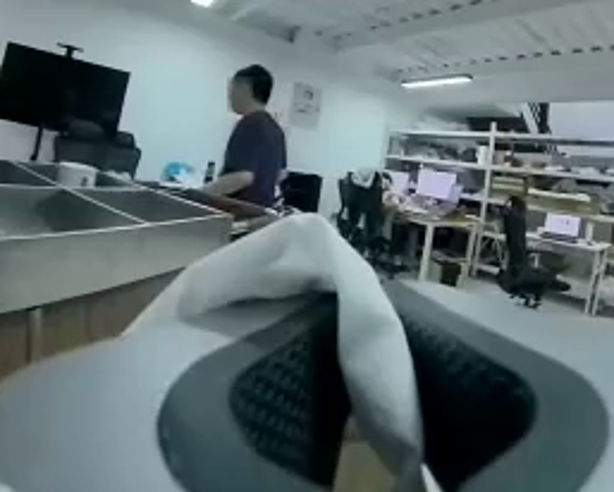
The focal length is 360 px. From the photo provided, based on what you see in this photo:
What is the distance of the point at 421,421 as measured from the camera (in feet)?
0.302

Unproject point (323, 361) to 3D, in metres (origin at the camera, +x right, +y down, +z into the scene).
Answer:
(0.004, 0.030, 0.098)

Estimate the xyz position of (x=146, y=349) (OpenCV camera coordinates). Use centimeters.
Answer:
(-3.5, 2.4, 8.3)

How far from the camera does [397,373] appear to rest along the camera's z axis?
9.0cm

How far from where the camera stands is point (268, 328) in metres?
0.091

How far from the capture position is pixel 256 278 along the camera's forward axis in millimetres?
101

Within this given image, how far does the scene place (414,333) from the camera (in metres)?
0.091

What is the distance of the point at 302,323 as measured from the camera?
0.301ft

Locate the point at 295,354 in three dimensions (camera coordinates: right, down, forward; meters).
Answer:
(-0.003, 0.026, 0.090)

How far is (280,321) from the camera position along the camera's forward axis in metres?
0.094

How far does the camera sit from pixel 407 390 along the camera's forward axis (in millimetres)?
90

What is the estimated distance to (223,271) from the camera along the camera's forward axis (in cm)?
10.3
